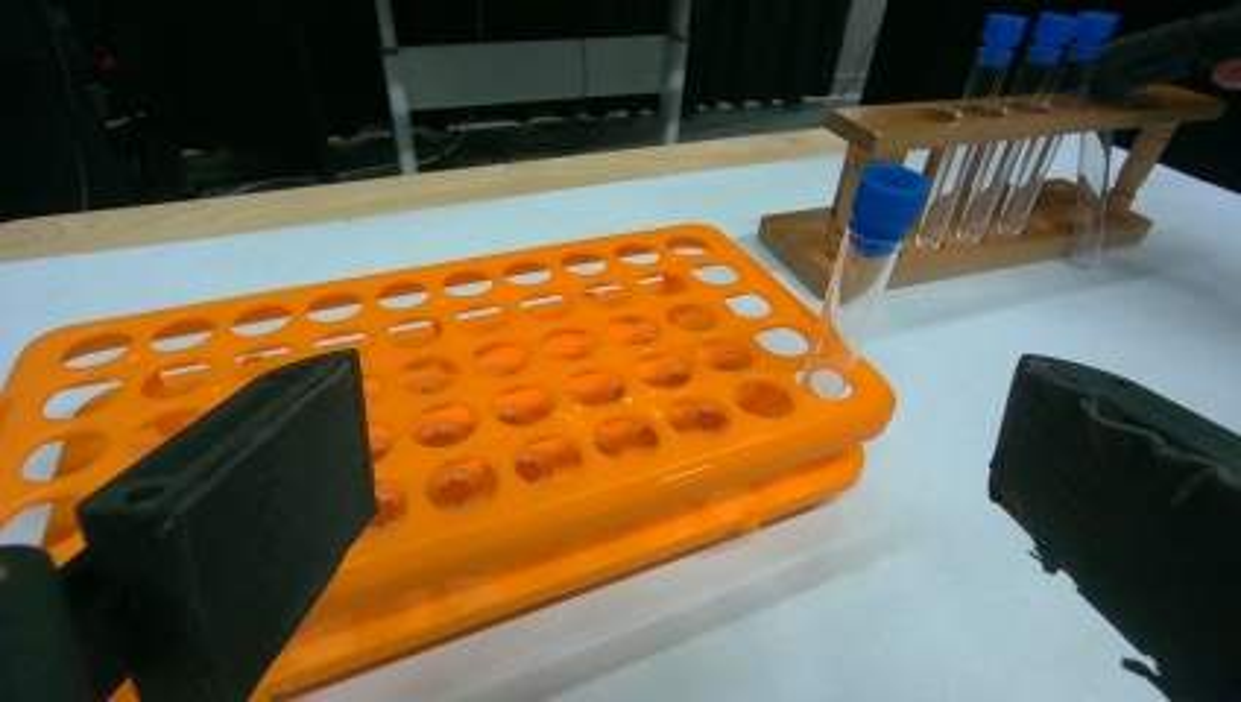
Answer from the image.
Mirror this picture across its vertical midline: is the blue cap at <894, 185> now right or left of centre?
left
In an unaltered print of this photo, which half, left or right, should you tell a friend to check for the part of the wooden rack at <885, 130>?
right
